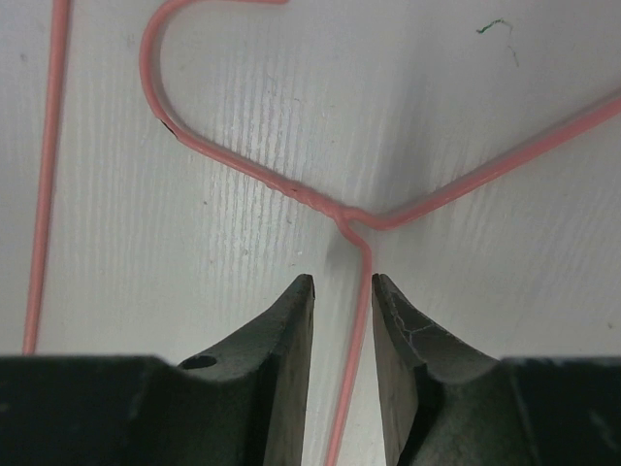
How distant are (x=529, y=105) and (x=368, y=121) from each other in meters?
0.054

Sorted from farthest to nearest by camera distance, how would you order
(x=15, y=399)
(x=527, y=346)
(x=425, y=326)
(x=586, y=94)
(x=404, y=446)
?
(x=527, y=346) → (x=586, y=94) → (x=425, y=326) → (x=404, y=446) → (x=15, y=399)

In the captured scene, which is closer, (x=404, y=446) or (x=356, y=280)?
(x=404, y=446)

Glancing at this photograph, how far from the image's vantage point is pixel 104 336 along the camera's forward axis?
199 millimetres

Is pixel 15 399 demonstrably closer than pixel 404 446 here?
Yes

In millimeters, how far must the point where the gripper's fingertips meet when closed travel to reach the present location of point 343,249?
18

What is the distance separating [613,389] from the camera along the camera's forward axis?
3.1cm

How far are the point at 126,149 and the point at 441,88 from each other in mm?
119

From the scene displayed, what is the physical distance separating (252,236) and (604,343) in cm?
14.6

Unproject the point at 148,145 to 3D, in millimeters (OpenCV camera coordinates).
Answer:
(-61, -33, 164)

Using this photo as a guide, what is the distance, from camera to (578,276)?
5.89 inches

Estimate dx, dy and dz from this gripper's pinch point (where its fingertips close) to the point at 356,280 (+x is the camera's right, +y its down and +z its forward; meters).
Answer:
(0.007, 0.001, 0.018)

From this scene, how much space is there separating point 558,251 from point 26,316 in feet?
0.755

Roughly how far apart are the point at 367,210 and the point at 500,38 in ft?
0.237

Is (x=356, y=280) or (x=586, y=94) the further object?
(x=356, y=280)

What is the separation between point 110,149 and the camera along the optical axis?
6.61 inches

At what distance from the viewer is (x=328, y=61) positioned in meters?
0.143

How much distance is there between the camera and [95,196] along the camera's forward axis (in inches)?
6.91

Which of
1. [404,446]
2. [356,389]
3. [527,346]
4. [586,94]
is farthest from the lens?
[356,389]

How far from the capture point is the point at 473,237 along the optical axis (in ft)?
0.500

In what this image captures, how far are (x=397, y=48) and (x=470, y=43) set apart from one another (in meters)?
0.024

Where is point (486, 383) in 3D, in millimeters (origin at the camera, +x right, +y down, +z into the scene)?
(16, 14, 38)

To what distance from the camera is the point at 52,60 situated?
160mm

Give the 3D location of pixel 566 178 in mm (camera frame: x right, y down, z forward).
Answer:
(90, -19, 139)

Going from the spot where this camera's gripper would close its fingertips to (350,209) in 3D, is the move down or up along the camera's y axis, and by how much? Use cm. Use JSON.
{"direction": "up", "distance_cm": 2.6}

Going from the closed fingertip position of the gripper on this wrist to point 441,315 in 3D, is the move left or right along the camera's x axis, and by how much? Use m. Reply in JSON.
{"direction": "right", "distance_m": 0.042}

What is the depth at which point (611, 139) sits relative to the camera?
0.436 ft
